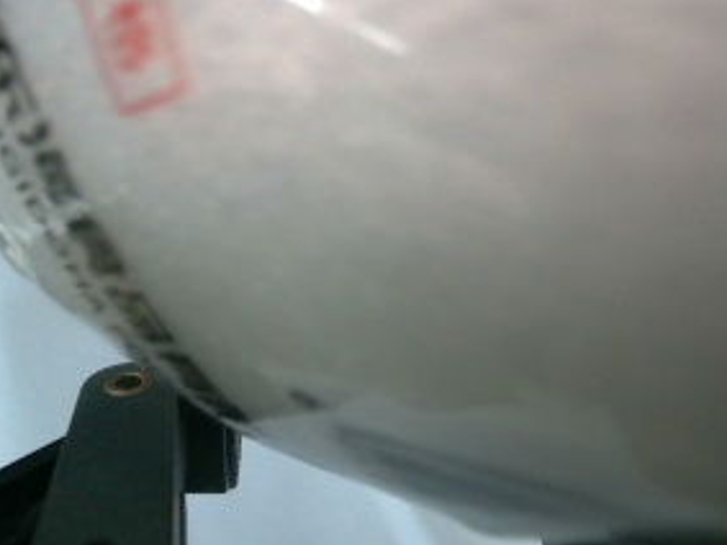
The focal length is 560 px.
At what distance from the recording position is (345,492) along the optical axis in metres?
0.148

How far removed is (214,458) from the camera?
82mm

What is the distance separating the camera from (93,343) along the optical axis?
17.3cm

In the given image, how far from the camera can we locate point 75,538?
5.2 cm

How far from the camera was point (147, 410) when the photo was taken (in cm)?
7.3

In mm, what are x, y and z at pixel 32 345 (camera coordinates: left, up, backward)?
(110, -24, -172)

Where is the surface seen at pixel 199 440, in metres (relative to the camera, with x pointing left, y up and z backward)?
(0.025, -0.025, -0.081)

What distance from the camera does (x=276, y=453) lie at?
0.153m

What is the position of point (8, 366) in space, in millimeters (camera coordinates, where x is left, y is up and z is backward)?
(115, -31, -168)

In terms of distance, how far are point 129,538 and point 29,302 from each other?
15.9cm

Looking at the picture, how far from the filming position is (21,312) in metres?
0.180

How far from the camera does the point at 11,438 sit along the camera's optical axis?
0.154 meters

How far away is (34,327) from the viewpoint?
176 millimetres
